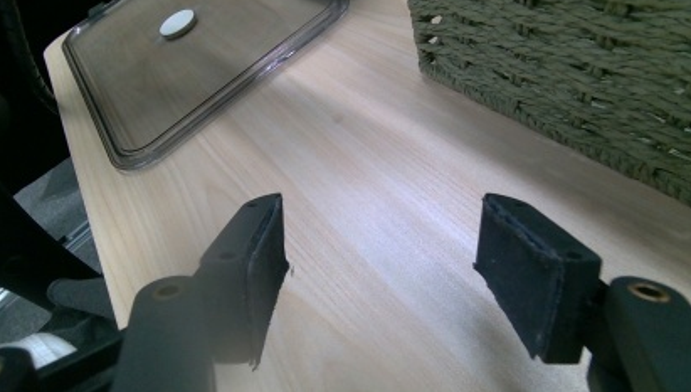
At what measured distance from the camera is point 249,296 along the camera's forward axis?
7.1 cm

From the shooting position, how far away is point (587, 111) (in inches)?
5.18

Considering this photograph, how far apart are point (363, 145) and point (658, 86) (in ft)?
0.383

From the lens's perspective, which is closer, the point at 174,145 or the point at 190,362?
the point at 190,362

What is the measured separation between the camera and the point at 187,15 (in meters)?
0.331

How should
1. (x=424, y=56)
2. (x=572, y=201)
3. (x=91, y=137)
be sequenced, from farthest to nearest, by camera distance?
(x=91, y=137) → (x=424, y=56) → (x=572, y=201)

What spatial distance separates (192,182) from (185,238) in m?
0.038

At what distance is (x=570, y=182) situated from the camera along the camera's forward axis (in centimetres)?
14.3

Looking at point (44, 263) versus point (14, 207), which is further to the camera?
point (44, 263)

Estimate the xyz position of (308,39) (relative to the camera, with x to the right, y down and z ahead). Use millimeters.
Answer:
(-26, -109, 255)

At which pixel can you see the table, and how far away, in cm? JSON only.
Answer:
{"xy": [372, 164], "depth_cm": 18.0}

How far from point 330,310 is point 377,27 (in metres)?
0.183

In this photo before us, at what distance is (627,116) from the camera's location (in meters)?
0.121

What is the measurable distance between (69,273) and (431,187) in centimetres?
44.6

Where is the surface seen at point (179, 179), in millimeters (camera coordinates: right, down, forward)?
(-100, -10, 220)

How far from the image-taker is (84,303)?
0.287 metres

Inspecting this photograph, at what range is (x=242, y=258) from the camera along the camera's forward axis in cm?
7.1

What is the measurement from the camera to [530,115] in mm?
155
